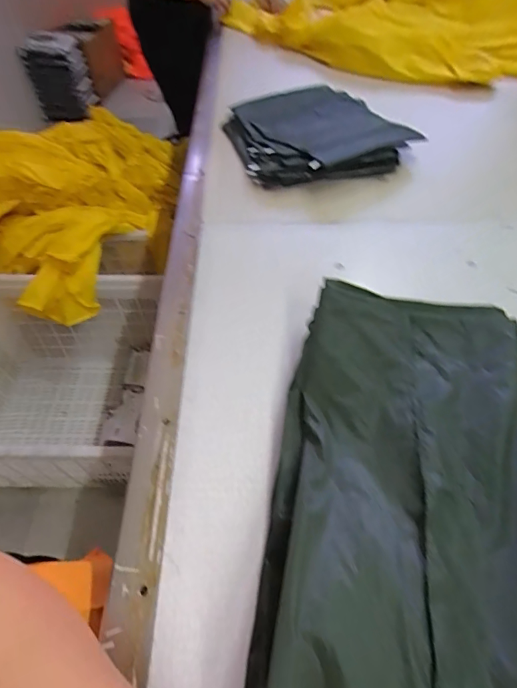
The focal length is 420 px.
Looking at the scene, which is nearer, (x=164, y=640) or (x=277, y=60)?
(x=164, y=640)

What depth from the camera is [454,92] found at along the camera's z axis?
3.627 feet

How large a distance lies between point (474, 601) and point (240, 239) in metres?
0.590

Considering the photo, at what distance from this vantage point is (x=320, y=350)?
19.74 inches

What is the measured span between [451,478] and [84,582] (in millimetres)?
465

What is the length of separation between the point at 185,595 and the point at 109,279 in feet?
3.398

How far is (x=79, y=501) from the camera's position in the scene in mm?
1230

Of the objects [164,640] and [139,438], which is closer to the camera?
[164,640]

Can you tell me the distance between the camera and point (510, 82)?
1.125m

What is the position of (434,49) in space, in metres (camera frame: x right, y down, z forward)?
(0.472, -0.793, 1.123)

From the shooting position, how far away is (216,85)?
110.3cm

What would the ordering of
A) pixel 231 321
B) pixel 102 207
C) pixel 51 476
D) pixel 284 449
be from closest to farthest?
1. pixel 284 449
2. pixel 231 321
3. pixel 51 476
4. pixel 102 207

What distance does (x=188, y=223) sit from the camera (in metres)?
0.759

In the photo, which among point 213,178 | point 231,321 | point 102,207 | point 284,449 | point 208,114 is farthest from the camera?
point 102,207

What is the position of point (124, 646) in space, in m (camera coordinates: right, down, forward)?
(-0.122, 0.275, 0.380)

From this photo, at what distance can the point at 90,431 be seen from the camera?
136.7cm

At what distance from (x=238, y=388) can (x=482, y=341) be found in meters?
0.312

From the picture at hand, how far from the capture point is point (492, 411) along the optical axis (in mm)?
452

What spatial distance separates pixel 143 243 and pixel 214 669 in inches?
52.97

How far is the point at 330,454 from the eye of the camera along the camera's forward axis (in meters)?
0.430

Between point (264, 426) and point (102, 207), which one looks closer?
point (264, 426)

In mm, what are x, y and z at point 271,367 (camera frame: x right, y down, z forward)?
(18, 33, 577)

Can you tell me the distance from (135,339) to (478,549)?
1.226 meters
